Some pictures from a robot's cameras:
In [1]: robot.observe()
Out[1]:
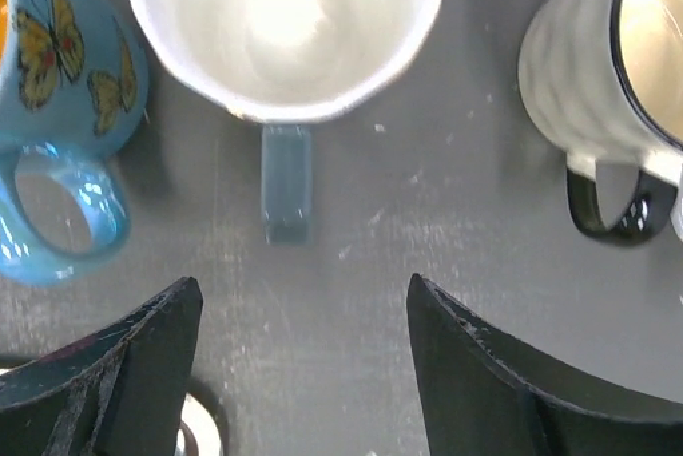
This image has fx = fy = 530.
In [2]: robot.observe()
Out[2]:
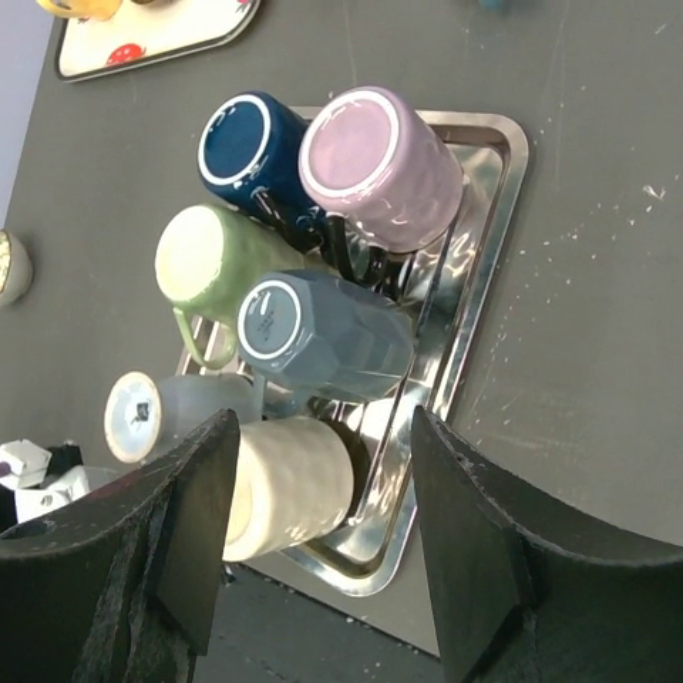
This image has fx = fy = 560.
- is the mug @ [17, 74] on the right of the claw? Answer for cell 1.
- No
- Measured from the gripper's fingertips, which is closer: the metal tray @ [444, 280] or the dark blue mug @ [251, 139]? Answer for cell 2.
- The metal tray
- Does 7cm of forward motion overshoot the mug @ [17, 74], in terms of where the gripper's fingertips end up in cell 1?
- Yes
